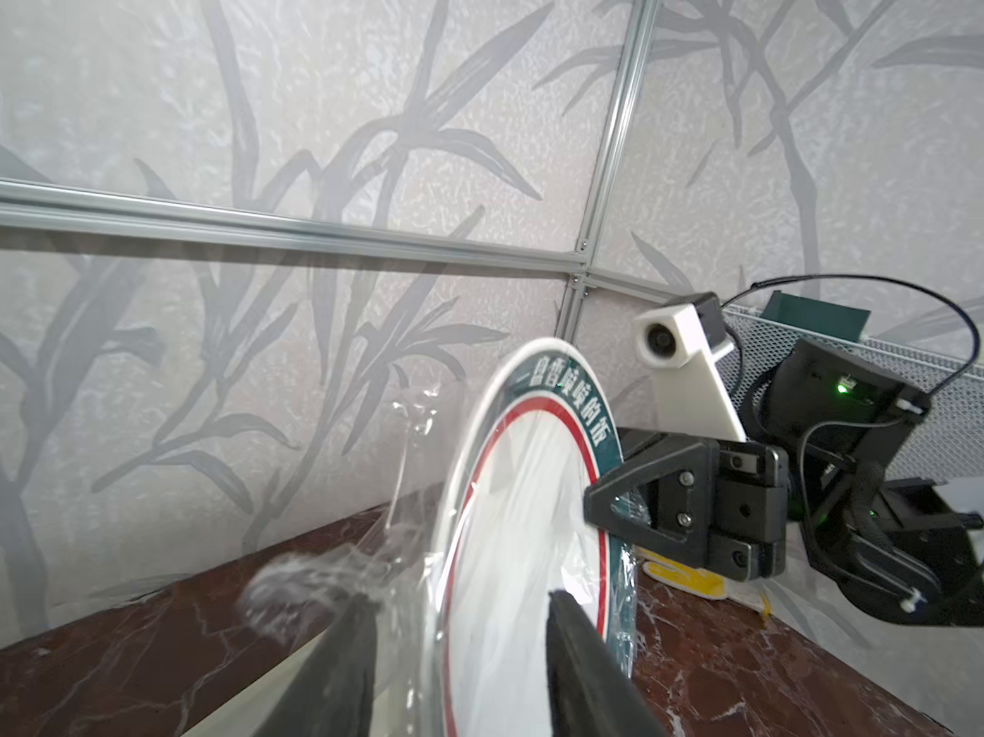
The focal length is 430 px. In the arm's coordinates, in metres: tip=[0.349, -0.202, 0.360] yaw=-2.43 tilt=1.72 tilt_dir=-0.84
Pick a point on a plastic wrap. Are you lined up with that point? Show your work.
Plastic wrap: at (482, 537)
Where the gripper would land, going straight down: (445, 701)
Offset right in the image ≈ 0.010 m
Offset up in the image ≈ 0.043 m
Image right, in the arm's axes = (cos(yaw), sin(yaw)) = (cos(-2.43), sin(-2.43)) = (-0.757, -0.653)
Image up, in the arm's axes = (-sin(yaw), cos(yaw)) = (0.653, -0.757)
Move = offset right · image right + offset up · image up = 0.010 · (-0.757, -0.653) + 0.043 · (0.653, -0.757) = (0.021, -0.039) m
Goal = tip + move = (0.349, -0.202) + (0.021, -0.039) = (0.370, -0.241) m
Length of the move = √(0.021² + (-0.039)²) = 0.044 m
Lined up (within 0.02 m)? 0.044 ≥ 0.02, so no
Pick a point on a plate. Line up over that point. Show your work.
Plate: at (520, 547)
Where the gripper would land, going straight down: (445, 701)
Offset right in the image ≈ 0.028 m
Offset up in the image ≈ 0.062 m
Image right, in the arm's axes = (cos(yaw), sin(yaw)) = (cos(-2.43), sin(-2.43)) = (-0.757, -0.653)
Image up, in the arm's axes = (-sin(yaw), cos(yaw)) = (0.653, -0.757)
Move = offset right · image right + offset up · image up = 0.028 · (-0.757, -0.653) + 0.062 · (0.653, -0.757) = (0.019, -0.065) m
Goal = tip + move = (0.349, -0.202) + (0.019, -0.065) = (0.368, -0.267) m
Length of the move = √(0.019² + (-0.065)²) = 0.068 m
Already lined up (within 0.02 m)? 0.068 ≥ 0.02, so no
